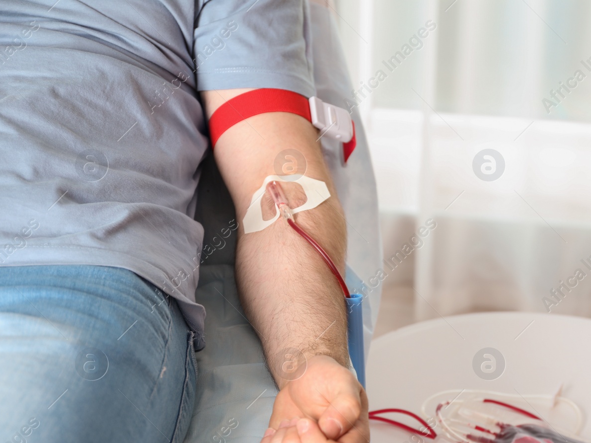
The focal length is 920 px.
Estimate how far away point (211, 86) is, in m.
0.777
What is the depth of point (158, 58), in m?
0.751
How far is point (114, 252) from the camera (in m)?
0.621
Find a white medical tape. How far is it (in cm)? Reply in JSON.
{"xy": [306, 184], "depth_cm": 74.6}
